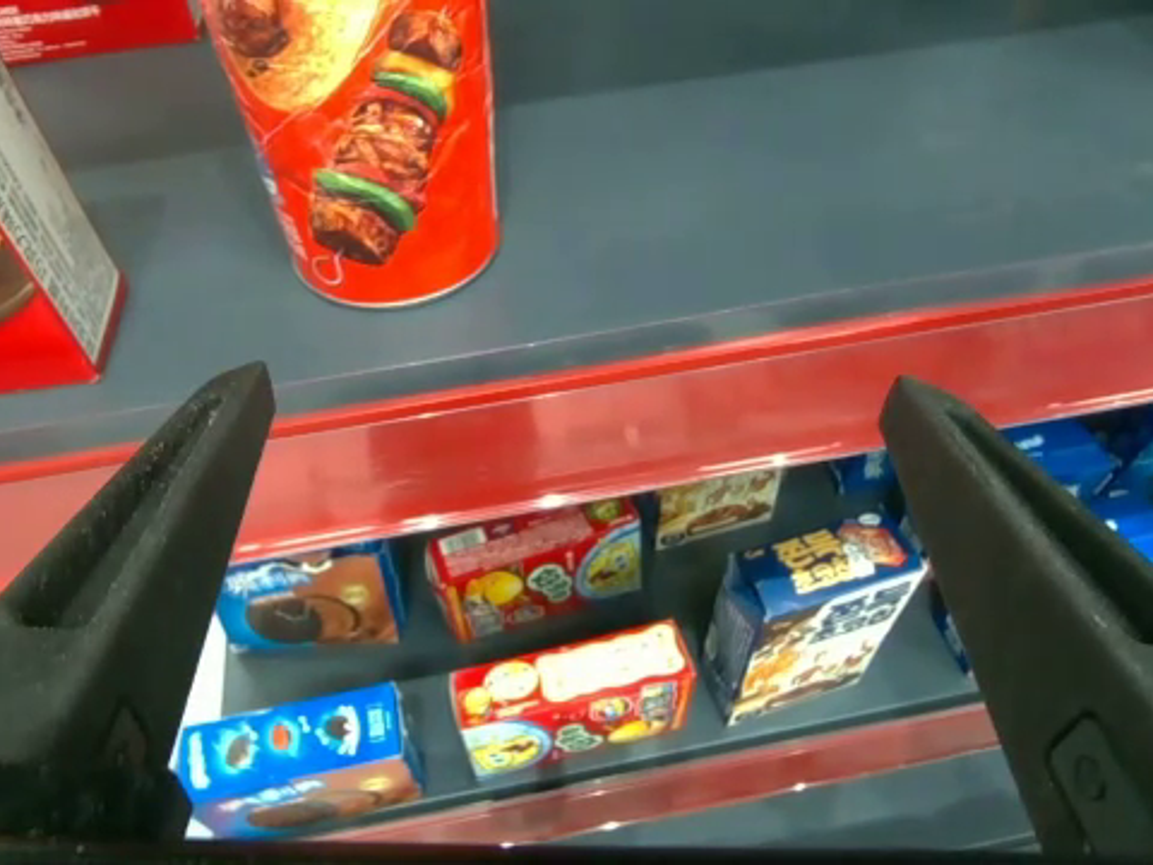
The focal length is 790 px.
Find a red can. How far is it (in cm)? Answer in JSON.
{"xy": [361, 73], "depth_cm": 18.5}
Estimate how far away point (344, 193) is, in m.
0.208
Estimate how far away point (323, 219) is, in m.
0.215
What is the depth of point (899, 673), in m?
0.541
